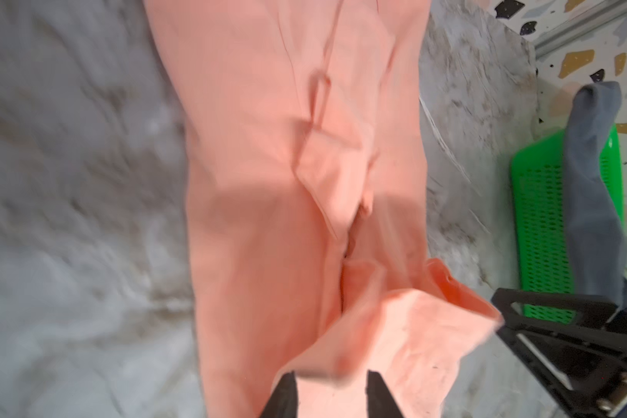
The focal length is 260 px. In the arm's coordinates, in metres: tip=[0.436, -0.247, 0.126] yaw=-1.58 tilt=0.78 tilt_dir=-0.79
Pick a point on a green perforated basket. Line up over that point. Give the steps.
Green perforated basket: at (536, 162)
Going straight down, the gripper lands at: (243, 327)
Offset right in the image ≈ 0.410 m
Offset up in the image ≈ 0.177 m
Image right, in the arm's axes = (cos(yaw), sin(yaw)) = (cos(-1.58), sin(-1.58)) = (-0.009, -1.000)
Image up, in the arm's axes = (-sin(yaw), cos(yaw)) = (1.000, -0.009)
Move = offset right × image right + offset up × image up = 0.410 × (-0.009, -1.000) + 0.177 × (1.000, -0.009) = (0.173, -0.412) m
Target = tip + move = (0.436, -0.247) + (0.173, -0.412) = (0.609, -0.659) m
Distance to move = √(0.173² + (-0.412)²) = 0.447 m
Lined up before moving (within 0.02 m)? 0.447 ≥ 0.02, so no
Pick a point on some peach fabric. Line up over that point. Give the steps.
Peach fabric: at (324, 296)
Going straight down, the gripper lands at: (243, 327)
Offset right in the image ≈ 0.064 m
Offset up in the image ≈ 0.016 m
Image right, in the arm's axes = (cos(yaw), sin(yaw)) = (cos(-1.58), sin(-1.58)) = (-0.009, -1.000)
Image up, in the arm's axes = (-sin(yaw), cos(yaw)) = (1.000, -0.009)
Move = offset right × image right + offset up × image up = 0.064 × (-0.009, -1.000) + 0.016 × (1.000, -0.009) = (0.015, -0.064) m
Target = tip + move = (0.436, -0.247) + (0.015, -0.064) = (0.451, -0.311) m
Distance to move = √(0.015² + (-0.064)²) = 0.066 m
Lined up before moving (within 0.02 m)? 0.066 ≥ 0.02, so no
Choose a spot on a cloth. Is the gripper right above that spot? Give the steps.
Cloth: at (593, 227)
Going straight down, the gripper lands at: (243, 327)
Offset right in the image ≈ 0.392 m
Offset up in the image ≈ 0.079 m
Image right, in the arm's axes = (cos(yaw), sin(yaw)) = (cos(-1.58), sin(-1.58)) = (-0.009, -1.000)
Image up, in the arm's axes = (-sin(yaw), cos(yaw)) = (1.000, -0.009)
Move = offset right × image right + offset up × image up = 0.392 × (-0.009, -1.000) + 0.079 × (1.000, -0.009) = (0.075, -0.393) m
Target = tip + move = (0.436, -0.247) + (0.075, -0.393) = (0.511, -0.640) m
Distance to move = √(0.075² + (-0.393)²) = 0.400 m
Lined up (within 0.02 m)? 0.400 ≥ 0.02, so no
